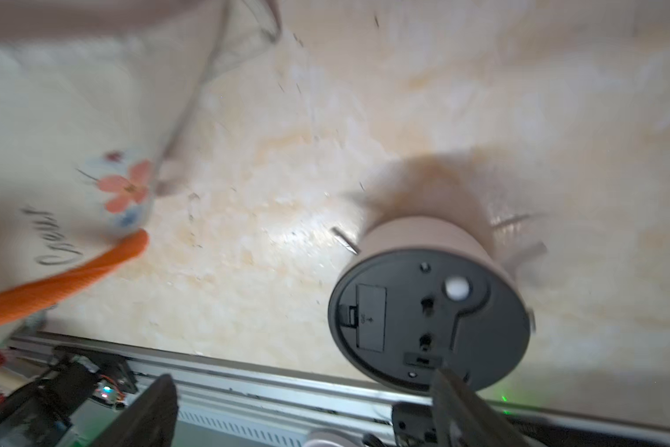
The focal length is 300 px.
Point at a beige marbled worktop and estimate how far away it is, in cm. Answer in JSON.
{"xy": [285, 126], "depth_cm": 22.3}
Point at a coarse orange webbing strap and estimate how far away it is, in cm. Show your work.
Pixel: (10, 300)
Edge pixels: (6, 290), (19, 319)
Size in pixels = √((19 − 6)² + (319 − 290)²) = 32 px
True size ≈ 1.5 cm
Depth = focal length × true size ÷ size in pixels = 300 × 1.5 ÷ 32 = 14.1 cm
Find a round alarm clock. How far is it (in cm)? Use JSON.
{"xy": [430, 319], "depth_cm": 17.3}
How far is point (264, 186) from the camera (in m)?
0.250
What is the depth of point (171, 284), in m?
0.349
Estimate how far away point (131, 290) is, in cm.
38.4
